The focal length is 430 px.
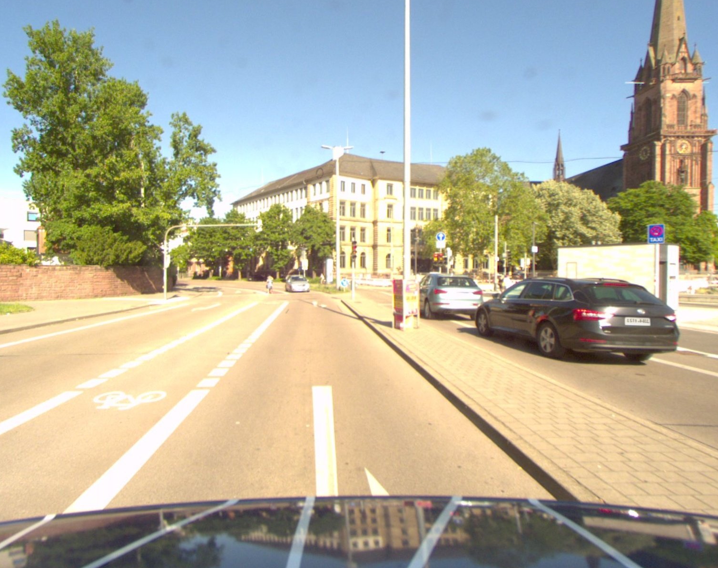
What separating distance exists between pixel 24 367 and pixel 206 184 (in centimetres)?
2741

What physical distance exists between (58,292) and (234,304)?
11.9m

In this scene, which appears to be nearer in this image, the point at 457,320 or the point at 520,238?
the point at 457,320

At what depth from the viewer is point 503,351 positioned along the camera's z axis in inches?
383

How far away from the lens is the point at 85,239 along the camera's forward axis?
28.6 metres

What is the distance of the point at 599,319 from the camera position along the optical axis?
24.1 feet

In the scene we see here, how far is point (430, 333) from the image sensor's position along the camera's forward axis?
11308 millimetres

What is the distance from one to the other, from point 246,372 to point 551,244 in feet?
242

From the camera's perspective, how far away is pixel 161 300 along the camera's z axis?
2887 cm

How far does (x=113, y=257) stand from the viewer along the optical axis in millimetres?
28799

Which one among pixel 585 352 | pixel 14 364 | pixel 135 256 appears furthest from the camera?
pixel 135 256

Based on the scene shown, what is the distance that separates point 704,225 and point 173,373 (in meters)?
100

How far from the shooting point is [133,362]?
8354 millimetres

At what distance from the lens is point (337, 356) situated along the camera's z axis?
8877 millimetres

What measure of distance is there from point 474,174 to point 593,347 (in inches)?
2438

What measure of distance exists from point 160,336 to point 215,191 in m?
24.1

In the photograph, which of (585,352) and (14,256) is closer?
(585,352)

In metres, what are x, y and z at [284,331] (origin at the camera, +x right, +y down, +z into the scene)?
(-2.33, 1.43, 12.99)

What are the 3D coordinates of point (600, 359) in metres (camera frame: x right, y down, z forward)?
(3.76, 1.20, 7.37)

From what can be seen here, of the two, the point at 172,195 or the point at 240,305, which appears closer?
the point at 240,305

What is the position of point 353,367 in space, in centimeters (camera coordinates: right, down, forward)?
(-14, 150, 783)

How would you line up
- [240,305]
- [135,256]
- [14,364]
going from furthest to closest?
[135,256] > [240,305] > [14,364]

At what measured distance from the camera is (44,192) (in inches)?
1255
